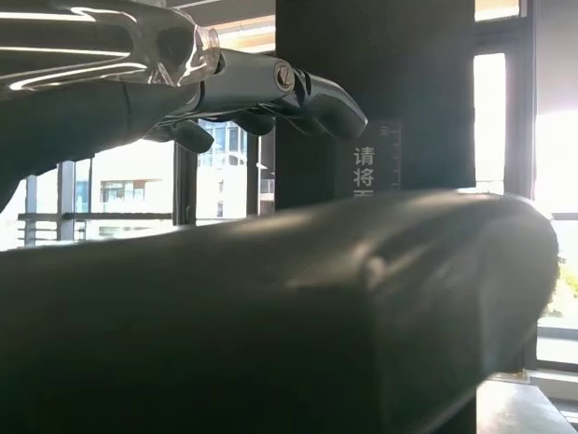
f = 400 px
Prompt: Compute the depth of point 345,55 in camera coordinates. Answer in centimetres. Roughly is fine. Just the number.
Response: 32

Prompt: What distance is point 309,41 from the camera at (centimetres)? Roughly is fine. Just the number.
Response: 32

Prompt: Find the real distance, not the image one, between point 342,51 and point 296,58. Answer in centimetres. Roughly is fine. Just the number.
Response: 4

Prompt: How far does point 342,51 lie from the point of view of this shot (centimetres)? Roughly is fine. Just the number.
Response: 32

